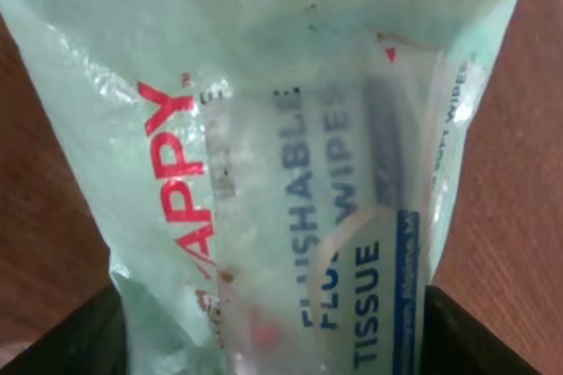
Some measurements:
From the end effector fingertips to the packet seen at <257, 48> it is 5 centimetres.
